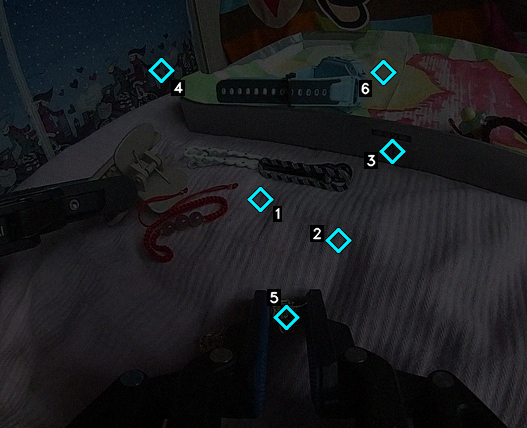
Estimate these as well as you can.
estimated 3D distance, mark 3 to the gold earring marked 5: 0.111 metres
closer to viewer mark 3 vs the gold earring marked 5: the gold earring marked 5
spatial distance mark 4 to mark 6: 0.896 metres
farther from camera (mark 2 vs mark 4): mark 4
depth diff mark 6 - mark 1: 0.111 metres
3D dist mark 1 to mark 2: 0.055 metres
